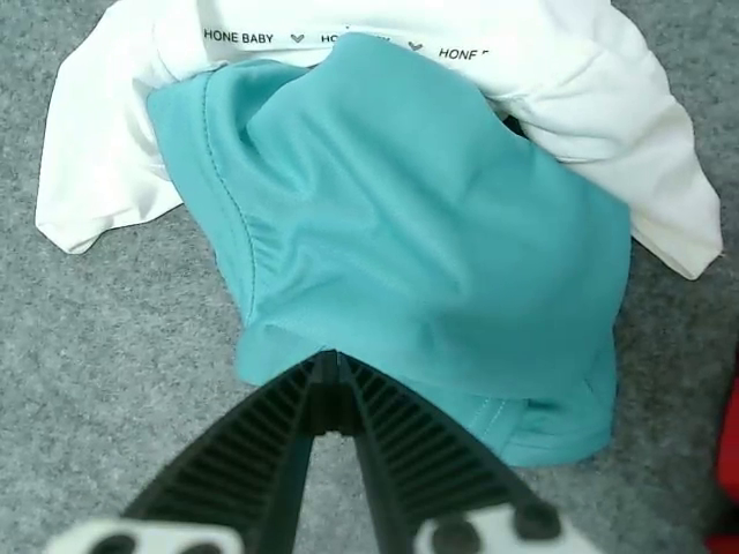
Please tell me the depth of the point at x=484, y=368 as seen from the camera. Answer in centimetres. Roughly 18.8 centimetres.
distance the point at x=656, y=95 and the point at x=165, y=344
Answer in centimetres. Roughly 22.6 centimetres.
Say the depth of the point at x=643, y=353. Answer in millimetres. Roughly 227 millimetres.
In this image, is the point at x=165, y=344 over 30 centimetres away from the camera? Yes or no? No.
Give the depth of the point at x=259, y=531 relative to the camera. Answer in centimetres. Roughly 7.5 centimetres.
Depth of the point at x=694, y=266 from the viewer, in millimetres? Roughly 221 millimetres.
